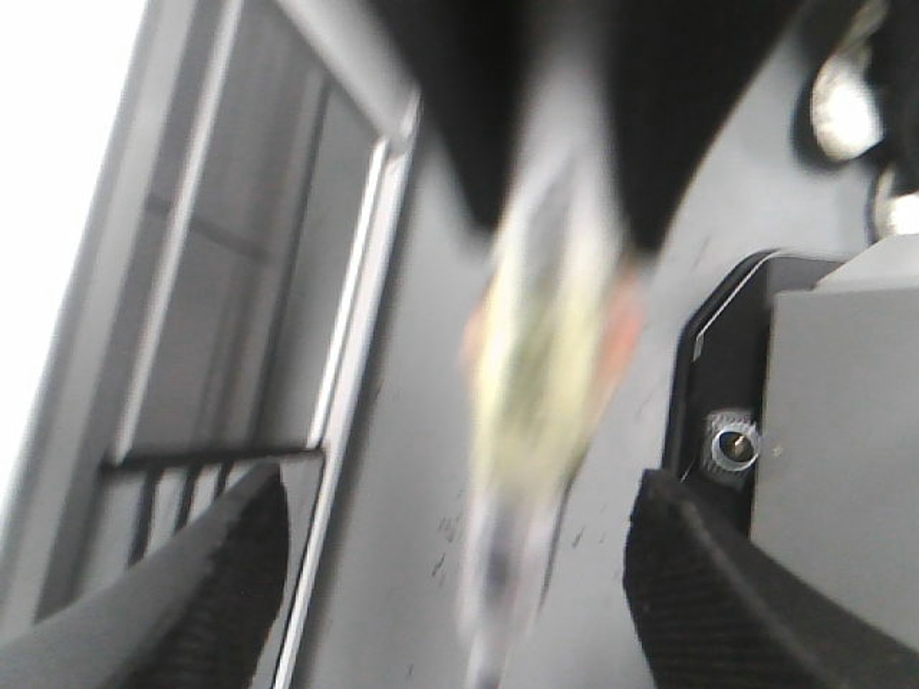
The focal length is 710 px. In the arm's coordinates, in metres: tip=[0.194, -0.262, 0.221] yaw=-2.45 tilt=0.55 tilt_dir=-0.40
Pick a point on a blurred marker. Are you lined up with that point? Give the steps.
Blurred marker: at (537, 359)
Where the gripper would land: (458, 517)
Error right in the picture ≈ 0.016 m
Error up in the picture ≈ 0.024 m
Picture right, in the arm's axes = (cos(yaw), sin(yaw)) = (cos(-2.45), sin(-2.45)) = (-0.770, -0.638)
Picture up, in the arm's axes = (-sin(yaw), cos(yaw)) = (0.638, -0.770)
Move = error right · picture right + error up · picture up = 0.016 · (-0.770, -0.638) + 0.024 · (0.638, -0.770) = (0.003, -0.029) m
New position = tip + move = (0.194, -0.262) + (0.003, -0.029) = (0.197, -0.291) m
Length of the move = √(0.003² + (-0.029)²) = 0.029 m
Lined up (within 0.02 m)? 0.029 ≥ 0.02, so no
